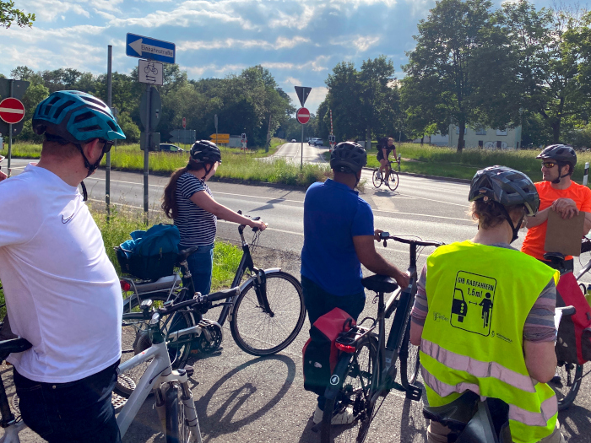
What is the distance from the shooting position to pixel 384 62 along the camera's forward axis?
68.5 metres

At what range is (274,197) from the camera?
50.0 feet

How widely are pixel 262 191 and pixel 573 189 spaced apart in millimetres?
13360

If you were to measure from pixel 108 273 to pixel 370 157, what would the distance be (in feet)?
122

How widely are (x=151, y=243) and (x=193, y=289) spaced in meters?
0.63

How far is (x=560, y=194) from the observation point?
12.8ft

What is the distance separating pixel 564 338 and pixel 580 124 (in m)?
43.5

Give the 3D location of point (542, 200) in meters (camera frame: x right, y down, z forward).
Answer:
(2.04, -0.17, 3.92)

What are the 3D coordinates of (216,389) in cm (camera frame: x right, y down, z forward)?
(-62, 132, 374)

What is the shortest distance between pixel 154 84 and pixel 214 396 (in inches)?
254

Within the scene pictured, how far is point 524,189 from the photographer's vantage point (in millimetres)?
1961

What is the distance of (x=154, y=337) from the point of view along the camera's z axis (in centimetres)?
242

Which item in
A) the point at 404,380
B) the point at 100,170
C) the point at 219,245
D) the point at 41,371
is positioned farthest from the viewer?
the point at 100,170

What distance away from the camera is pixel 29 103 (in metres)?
56.8

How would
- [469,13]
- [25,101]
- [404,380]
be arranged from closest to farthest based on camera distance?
1. [404,380]
2. [469,13]
3. [25,101]

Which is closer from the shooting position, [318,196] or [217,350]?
[318,196]

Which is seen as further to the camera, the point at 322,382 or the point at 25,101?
the point at 25,101

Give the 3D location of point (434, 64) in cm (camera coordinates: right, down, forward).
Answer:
(1170, -1323, 4004)

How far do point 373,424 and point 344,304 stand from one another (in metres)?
0.88

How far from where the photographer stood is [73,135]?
66.4 inches

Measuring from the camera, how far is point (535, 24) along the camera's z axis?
34.0 m

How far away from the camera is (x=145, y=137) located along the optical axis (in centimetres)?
844

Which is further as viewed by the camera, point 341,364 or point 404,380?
point 404,380
